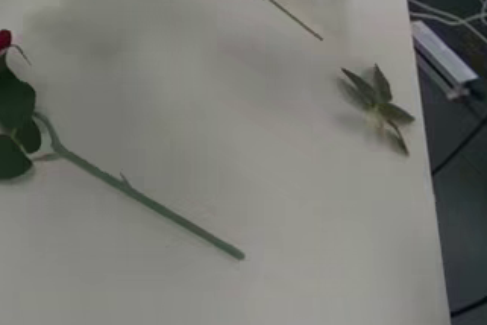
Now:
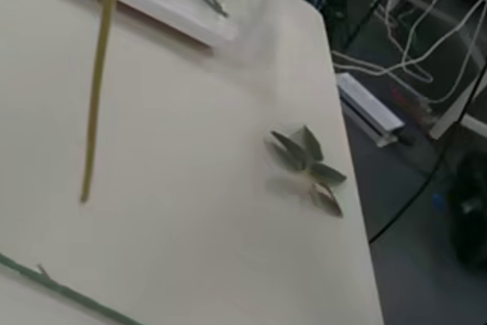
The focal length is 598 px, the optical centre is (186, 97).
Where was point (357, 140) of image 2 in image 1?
[427, 88]
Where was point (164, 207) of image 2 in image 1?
[236, 132]
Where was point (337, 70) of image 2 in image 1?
[412, 17]
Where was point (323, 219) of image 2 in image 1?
[390, 157]
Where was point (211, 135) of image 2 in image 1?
[283, 69]
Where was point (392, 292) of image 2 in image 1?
[450, 243]
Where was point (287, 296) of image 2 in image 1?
[349, 223]
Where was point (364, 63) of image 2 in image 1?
[440, 11]
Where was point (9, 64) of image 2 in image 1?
out of view
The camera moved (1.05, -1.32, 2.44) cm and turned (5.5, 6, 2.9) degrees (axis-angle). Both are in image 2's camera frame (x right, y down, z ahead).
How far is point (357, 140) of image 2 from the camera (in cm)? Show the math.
Match in image 1: (427, 88)
Lens distortion: small
With the camera's turn undone = (427, 88) rotated by (-5.5, -6, -2.9) degrees = (358, 135)
Parallax in y = 135 - 140 = -5 px, too small to triangulate
Estimated depth ~ 257.1 cm
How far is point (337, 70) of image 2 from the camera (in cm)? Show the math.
Match in image 1: (412, 17)
Lens distortion: small
With the camera's turn undone = (412, 17) rotated by (-5.5, -6, -2.9) degrees = (339, 67)
Parallax in y = 67 - 70 = -3 px, too small to triangulate
Estimated depth ~ 300.1 cm
